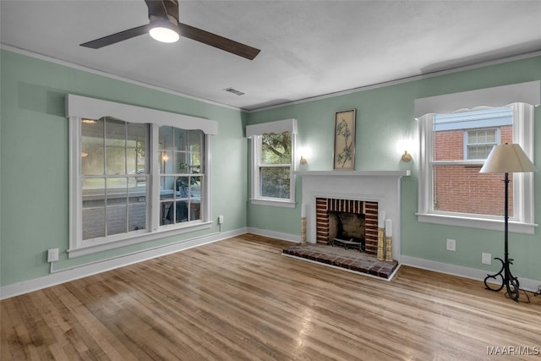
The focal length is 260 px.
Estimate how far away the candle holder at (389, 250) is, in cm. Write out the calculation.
Opposite edges: (389, 236), (389, 261)
Real size ≈ 34.4 cm
Apparent size = 261 - 236 = 25 px
Depth = focal length × real size / apparent size = 260 × 34.4 / 25 = 357.8 cm
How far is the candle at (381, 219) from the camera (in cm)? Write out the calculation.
Opposite edges: (382, 210), (381, 228)
Real size ≈ 24.8 cm
Apparent size = √((382 - 381)² + (228 - 210)²) = 18 px
Depth = focal length × real size / apparent size = 260 × 24.8 / 18 = 358.2 cm
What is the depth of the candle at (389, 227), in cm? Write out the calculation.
Opposite edges: (388, 218), (389, 237)
Real size ≈ 25.3 cm
Apparent size = √((389 - 388)² + (237 - 218)²) = 19 px
Depth = focal length × real size / apparent size = 260 × 25.3 / 19 = 346.2 cm
